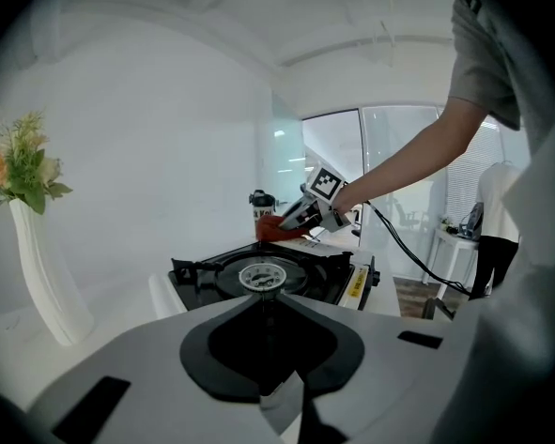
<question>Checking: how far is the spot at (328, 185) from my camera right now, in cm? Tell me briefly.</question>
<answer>28.9 cm or so.</answer>
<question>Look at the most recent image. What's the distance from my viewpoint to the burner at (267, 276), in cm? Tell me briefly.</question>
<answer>19.9 cm or so.</answer>
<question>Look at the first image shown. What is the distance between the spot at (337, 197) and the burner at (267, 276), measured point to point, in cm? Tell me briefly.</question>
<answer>Straight line: 22.5 cm.</answer>
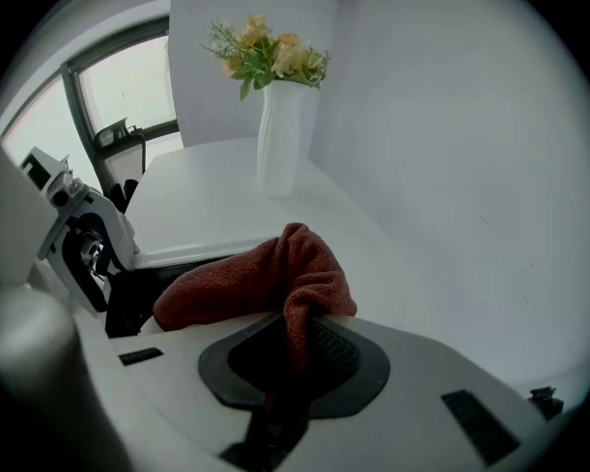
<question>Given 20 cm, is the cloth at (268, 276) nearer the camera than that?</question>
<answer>yes</answer>
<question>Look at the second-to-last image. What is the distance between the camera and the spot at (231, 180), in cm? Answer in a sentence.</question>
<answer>I'd say 109.0 cm.</answer>
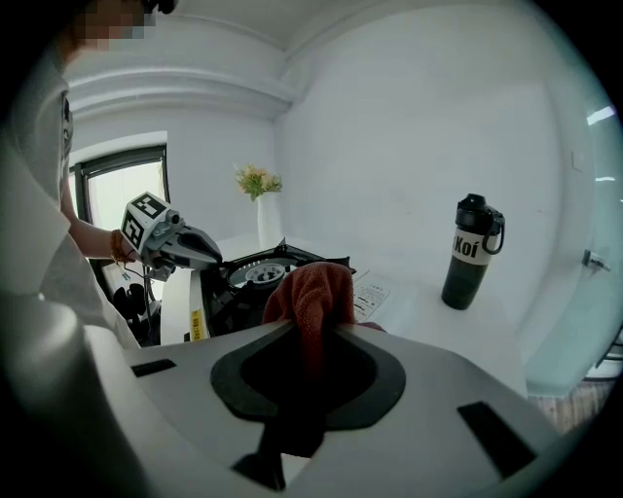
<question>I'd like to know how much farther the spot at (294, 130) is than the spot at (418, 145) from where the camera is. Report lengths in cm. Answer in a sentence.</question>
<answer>The gap is 58.4 cm.</answer>
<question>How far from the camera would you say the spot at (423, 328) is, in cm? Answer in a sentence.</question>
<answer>That's 19.4 cm.</answer>
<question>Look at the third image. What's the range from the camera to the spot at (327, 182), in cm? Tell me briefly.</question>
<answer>About 106.6 cm from the camera.</answer>
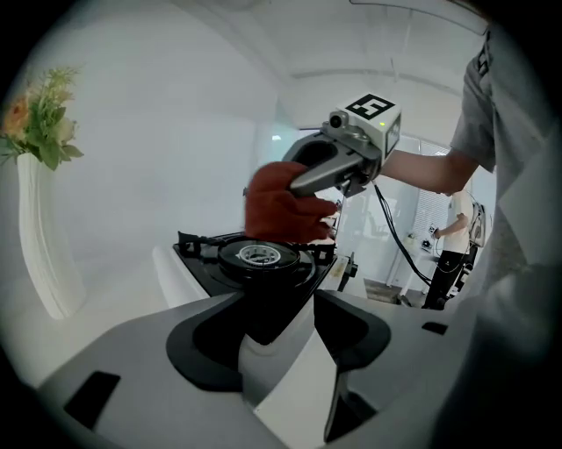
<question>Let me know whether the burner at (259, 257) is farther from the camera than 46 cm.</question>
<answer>no</answer>
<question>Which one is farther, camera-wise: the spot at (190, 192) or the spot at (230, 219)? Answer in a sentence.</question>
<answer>The spot at (230, 219) is deeper.</answer>
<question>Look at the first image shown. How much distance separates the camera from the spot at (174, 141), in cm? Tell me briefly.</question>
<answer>Roughly 69.3 cm.</answer>
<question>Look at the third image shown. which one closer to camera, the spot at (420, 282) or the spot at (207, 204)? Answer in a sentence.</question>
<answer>That's the spot at (420, 282).</answer>
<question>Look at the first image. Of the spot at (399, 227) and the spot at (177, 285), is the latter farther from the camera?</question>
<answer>no</answer>
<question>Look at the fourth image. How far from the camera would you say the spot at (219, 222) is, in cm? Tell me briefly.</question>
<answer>Close to 108.1 cm.</answer>
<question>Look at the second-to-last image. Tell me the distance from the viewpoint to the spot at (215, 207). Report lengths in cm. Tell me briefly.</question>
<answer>115.8 cm or so.</answer>
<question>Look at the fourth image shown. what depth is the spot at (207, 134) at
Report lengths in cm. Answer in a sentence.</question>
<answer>Its depth is about 79.6 cm.</answer>
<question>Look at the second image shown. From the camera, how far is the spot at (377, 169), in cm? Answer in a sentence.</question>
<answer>I'd say 69.4 cm.</answer>
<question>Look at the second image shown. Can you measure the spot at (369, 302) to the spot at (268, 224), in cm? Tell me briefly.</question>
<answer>Estimated: 23.5 cm.</answer>
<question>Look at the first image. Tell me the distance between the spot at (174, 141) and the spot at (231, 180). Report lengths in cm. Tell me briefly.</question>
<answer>About 51.3 cm, straight-line.</answer>
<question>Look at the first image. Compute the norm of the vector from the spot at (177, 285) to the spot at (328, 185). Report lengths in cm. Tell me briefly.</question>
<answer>Close to 31.8 cm.</answer>
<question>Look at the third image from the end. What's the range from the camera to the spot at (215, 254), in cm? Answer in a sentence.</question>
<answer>The spot at (215, 254) sits about 14.3 cm away.</answer>
